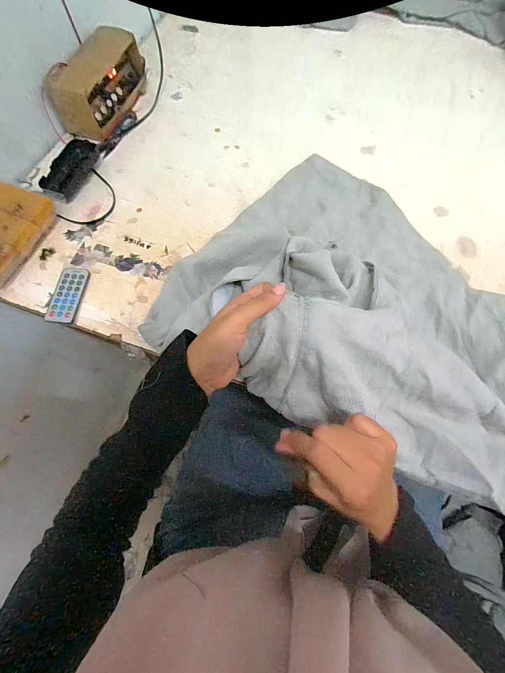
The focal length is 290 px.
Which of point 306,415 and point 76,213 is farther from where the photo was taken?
point 76,213

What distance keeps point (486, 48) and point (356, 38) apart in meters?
0.248

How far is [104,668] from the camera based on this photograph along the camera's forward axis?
0.151 meters

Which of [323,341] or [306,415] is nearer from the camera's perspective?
[323,341]

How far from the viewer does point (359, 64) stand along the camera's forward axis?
1.887 ft

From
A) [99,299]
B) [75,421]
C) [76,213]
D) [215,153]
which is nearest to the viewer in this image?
[99,299]

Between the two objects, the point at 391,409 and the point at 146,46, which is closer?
the point at 391,409

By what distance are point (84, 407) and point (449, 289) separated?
868 mm

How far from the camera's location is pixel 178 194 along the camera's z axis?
0.463m

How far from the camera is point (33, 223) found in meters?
0.415

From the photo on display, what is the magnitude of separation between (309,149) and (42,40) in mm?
445

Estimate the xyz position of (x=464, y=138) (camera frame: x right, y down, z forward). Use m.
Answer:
(0.371, -0.347, 0.512)

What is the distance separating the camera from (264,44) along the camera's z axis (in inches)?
23.16

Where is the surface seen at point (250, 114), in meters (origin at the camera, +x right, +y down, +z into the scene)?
(-0.004, -0.406, 0.534)

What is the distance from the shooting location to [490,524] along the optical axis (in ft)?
2.652

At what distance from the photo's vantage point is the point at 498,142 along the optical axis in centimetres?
50.2

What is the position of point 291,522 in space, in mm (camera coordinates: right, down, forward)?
(50, 242, 380)

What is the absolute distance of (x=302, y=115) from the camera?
0.529 m

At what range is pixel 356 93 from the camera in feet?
1.801

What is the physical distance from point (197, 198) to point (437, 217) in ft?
1.221

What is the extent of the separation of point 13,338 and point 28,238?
30.0 centimetres

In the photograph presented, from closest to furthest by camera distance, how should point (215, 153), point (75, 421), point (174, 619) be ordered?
1. point (174, 619)
2. point (215, 153)
3. point (75, 421)

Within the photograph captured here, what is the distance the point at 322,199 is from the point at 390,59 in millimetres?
396
